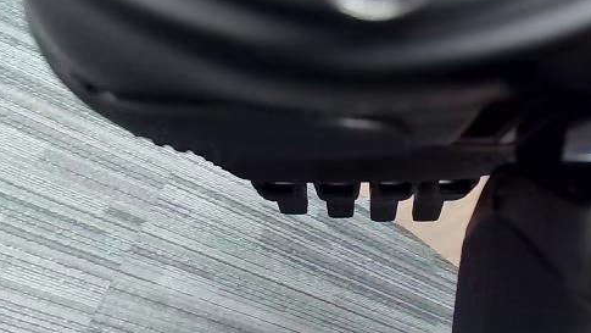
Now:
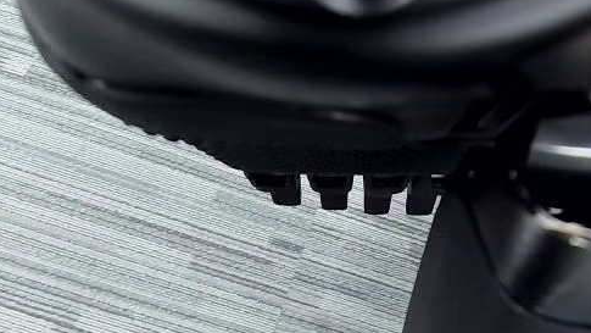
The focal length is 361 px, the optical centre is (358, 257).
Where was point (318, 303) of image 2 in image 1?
[156, 278]
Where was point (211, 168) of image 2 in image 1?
[41, 126]
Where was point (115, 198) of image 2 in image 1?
out of view
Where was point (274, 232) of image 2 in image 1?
[111, 201]
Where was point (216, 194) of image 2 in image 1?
[43, 153]
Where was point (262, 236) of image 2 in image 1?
[96, 203]
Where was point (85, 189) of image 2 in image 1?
out of view
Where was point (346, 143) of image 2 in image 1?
on the gripper
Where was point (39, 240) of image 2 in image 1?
out of view
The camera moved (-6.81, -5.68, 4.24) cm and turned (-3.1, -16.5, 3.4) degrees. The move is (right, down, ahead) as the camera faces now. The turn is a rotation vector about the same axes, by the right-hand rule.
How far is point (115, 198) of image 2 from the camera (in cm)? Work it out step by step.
Same point in image 1: out of view, so can't triangulate
Depth by eye ~ 53.0 cm
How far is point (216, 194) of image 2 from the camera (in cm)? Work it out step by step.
Same point in image 1: (43, 153)
Lens distortion: small
Corrected for the turn = (43, 153) rotated by (3.1, 16.5, -3.4) degrees = (185, 165)
Parallax in x = 185 - 216 = -31 px
Pixels from centre = 185 - 358 = -173 px
Depth = (focal length * move right - pixels from centre * move ahead) / parallax = (361 * (-6.81) - (-173) * 4.24) / (-31) = (-2458.41 - (-733.52)) / (-31) = -1724.89 / (-31) = 55.6 cm
